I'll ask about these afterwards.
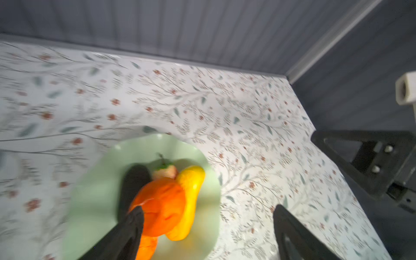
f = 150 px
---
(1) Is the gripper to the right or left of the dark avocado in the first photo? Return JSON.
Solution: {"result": "right"}
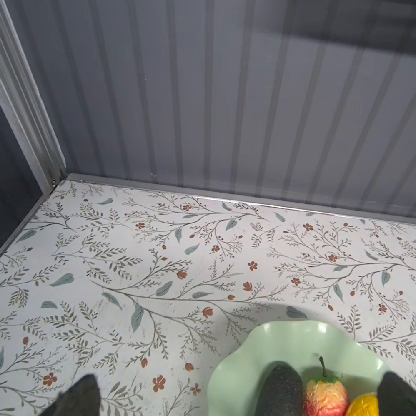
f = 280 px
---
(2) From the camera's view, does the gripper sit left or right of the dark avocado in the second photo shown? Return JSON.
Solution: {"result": "left"}
